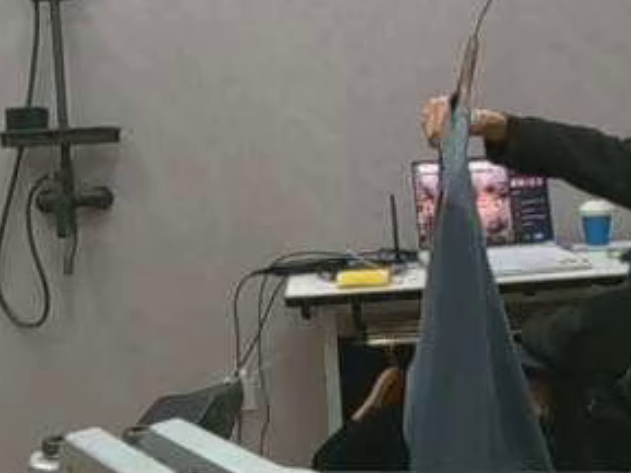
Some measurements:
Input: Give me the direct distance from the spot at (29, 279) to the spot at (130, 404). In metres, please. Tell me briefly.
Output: Best guess: 0.42 meters.
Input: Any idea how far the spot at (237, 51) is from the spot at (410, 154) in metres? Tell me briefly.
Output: Around 0.53 meters, point to point.
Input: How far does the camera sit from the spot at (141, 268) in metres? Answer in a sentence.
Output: It's roughly 2.34 meters from the lens.
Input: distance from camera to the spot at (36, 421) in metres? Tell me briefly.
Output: Depth: 2.37 meters.
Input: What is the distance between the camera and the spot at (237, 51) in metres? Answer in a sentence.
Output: The camera is 2.27 meters from the spot at (237, 51).
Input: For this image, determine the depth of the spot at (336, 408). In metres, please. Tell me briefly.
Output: 2.11 meters, roughly.
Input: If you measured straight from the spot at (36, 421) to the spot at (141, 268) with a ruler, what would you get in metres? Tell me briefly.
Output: About 0.49 meters apart.
